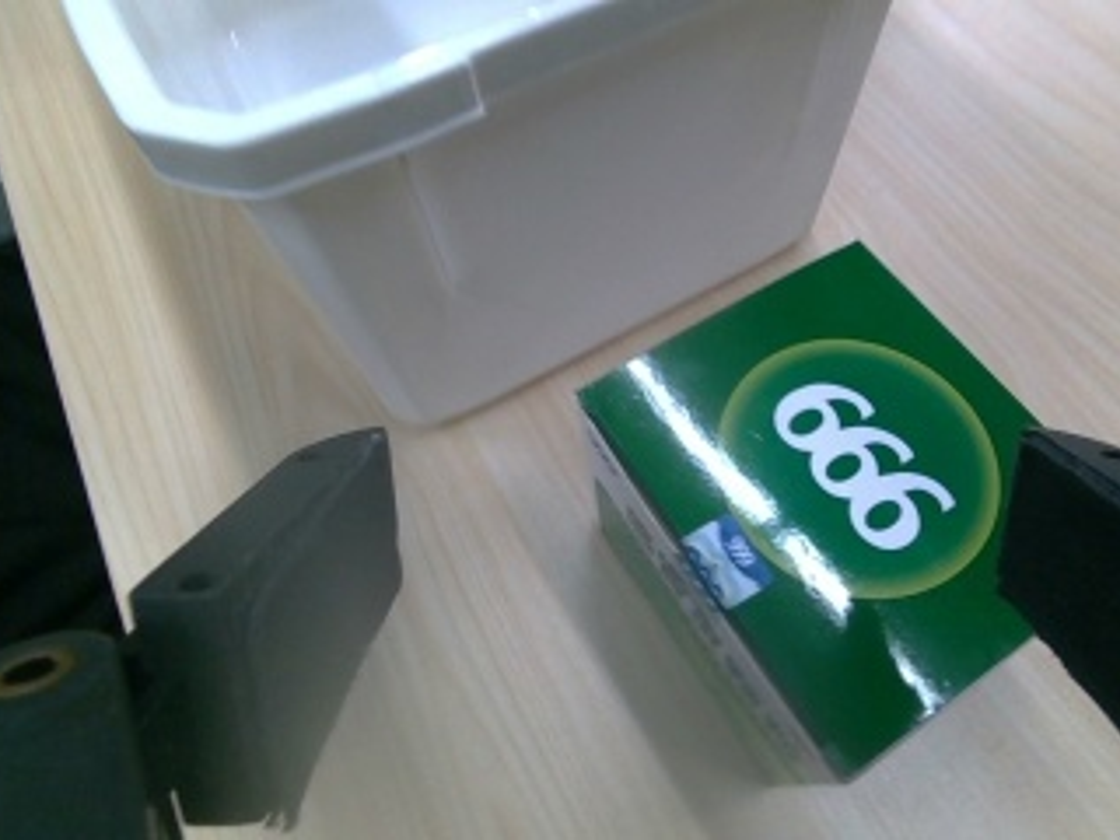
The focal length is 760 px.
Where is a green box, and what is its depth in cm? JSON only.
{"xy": [806, 432], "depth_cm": 14.9}
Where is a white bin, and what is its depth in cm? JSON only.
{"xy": [512, 166], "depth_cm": 15.4}
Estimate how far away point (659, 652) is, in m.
0.205
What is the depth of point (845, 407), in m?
0.152
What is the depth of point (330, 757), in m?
0.193
